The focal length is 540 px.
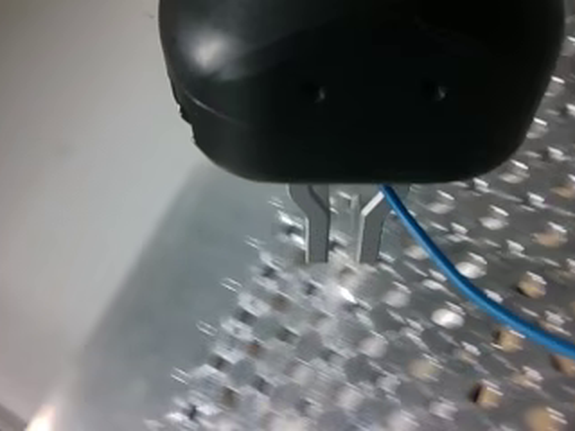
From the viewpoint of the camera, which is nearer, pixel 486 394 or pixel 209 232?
pixel 486 394

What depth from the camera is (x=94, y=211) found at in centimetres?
26.7

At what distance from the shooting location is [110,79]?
302 mm

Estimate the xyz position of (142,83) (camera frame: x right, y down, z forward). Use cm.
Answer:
(-7.6, -6.9, 29.2)

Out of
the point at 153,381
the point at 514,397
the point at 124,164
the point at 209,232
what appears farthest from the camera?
the point at 124,164

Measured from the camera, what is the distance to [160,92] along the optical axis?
0.933 feet

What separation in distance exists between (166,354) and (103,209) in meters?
0.08

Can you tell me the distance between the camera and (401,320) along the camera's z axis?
195 millimetres

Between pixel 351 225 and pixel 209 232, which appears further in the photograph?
pixel 209 232

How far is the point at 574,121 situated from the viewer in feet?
0.68

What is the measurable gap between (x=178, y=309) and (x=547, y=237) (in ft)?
0.47

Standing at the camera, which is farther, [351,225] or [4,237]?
[4,237]

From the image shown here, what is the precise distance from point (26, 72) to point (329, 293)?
23.9 cm

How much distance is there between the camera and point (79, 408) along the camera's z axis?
0.732ft

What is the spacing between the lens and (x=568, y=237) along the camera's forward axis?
0.19 meters

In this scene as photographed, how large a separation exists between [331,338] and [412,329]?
3.0cm

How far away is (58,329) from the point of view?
245 mm

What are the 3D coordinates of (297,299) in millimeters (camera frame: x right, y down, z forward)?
(4, 33, 212)

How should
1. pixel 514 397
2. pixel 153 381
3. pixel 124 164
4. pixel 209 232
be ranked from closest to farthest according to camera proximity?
pixel 514 397
pixel 153 381
pixel 209 232
pixel 124 164

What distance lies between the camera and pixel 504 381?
0.579 ft

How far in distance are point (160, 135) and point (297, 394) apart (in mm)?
144

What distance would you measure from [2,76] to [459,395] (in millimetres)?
313

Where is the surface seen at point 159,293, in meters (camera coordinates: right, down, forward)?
(-0.055, 0.033, 0.234)
